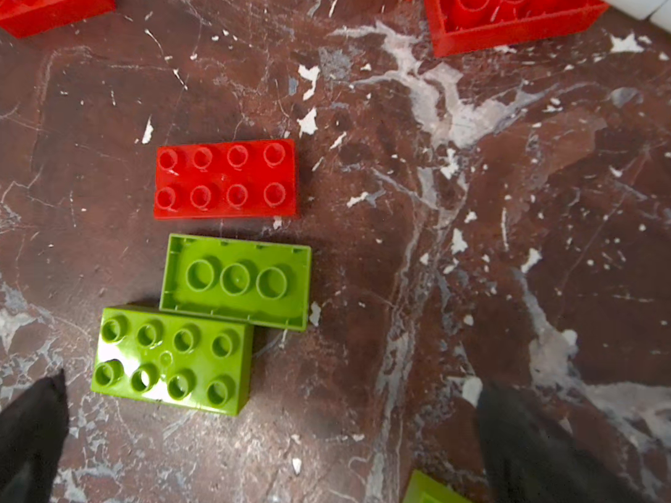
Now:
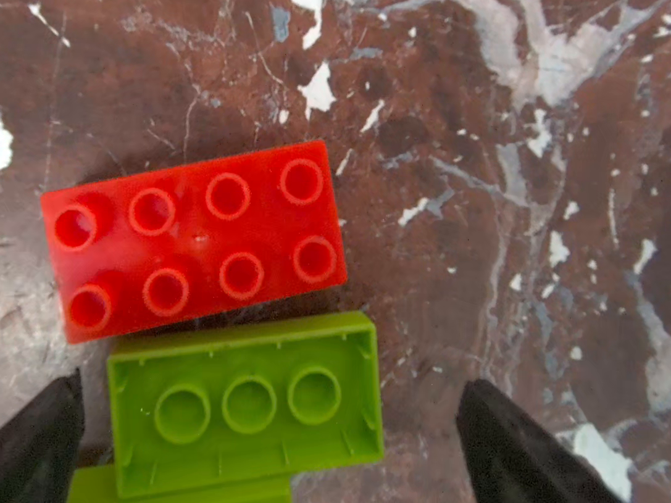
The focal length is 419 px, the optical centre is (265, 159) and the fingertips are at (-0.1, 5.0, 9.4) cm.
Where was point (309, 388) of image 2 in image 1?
[270, 277]
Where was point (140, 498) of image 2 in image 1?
[168, 312]
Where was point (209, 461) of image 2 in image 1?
[210, 306]
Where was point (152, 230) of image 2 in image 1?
[200, 166]
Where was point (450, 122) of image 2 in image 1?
[387, 149]
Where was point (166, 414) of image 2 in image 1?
[193, 272]
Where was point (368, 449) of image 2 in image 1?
[296, 323]
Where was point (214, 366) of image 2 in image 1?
[221, 251]
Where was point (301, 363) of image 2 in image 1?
[268, 261]
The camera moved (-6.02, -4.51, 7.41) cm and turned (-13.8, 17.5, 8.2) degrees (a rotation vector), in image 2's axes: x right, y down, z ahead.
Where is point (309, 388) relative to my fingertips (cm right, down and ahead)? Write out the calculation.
Same point in image 1: (270, 277)
Lens distortion: small
Corrected for the turn = (270, 277) rotated by (13.8, -17.5, -8.2) degrees = (150, 183)
Disparity in y = 183 - 388 = -205 px
Pixels from centre = 183 - 159 = 24 px
Depth = (focal length * move down - pixels from centre * move ahead) / disparity = (419 * (-4.51) - 24 * 7.41) / (-205) = (-1889.69 - 177.84) / (-205) = -2067.53 / (-205) = 10.1 cm
Right of the camera ~ 1.1 cm
Down from the camera ~ 5.2 cm
From the fingertips = (right, down, depth) - fingertips = (1.1, 5.2, 10.1) - (-0.1, 5.0, 9.4) = (1.2, 0.2, 0.7) cm
Between the fingers? maybe
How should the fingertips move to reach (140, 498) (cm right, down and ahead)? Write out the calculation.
Same point in image 1: (168, 312)
Lens distortion: small
Corrected for the turn = (168, 312) rotated by (13.8, -17.5, -8.2) degrees = (48, 238)
Disparity in y = 238 - 498 = -260 px
Pixels from centre = 238 - 159 = 79 px
Depth = (focal length * move down - pixels from centre * move ahead) / disparity = (419 * (-4.51) - 79 * 7.41) / (-260) = (-1889.69 - 585.39) / (-260) = -2475.08 / (-260) = 9.5 cm
Right of the camera ~ -2.8 cm
Down from the camera ~ 7.2 cm
From the fingertips = (right, down, depth) - fingertips = (-2.8, 7.2, 9.5) - (-0.1, 5.0, 9.4) = (-2.7, 2.2, 0.1) cm
Between the fingers? no
